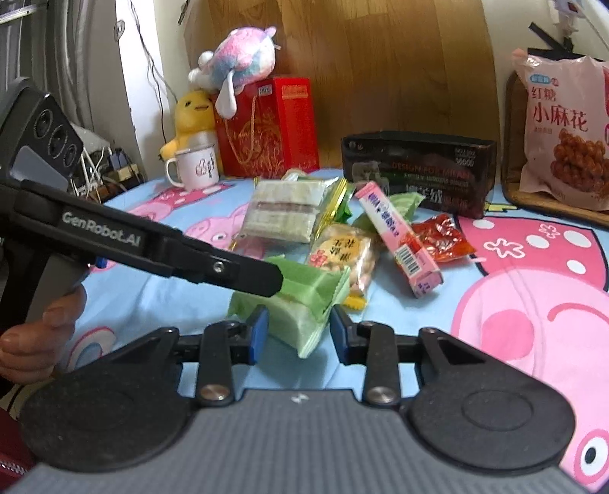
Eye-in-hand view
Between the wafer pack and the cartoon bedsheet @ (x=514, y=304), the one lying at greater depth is the wafer pack.
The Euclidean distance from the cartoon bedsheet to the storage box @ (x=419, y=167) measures 19 cm.
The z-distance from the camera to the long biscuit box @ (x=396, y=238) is 21 cm.
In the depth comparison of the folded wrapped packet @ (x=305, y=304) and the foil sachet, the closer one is the folded wrapped packet.
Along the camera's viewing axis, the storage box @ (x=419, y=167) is 30 cm out.
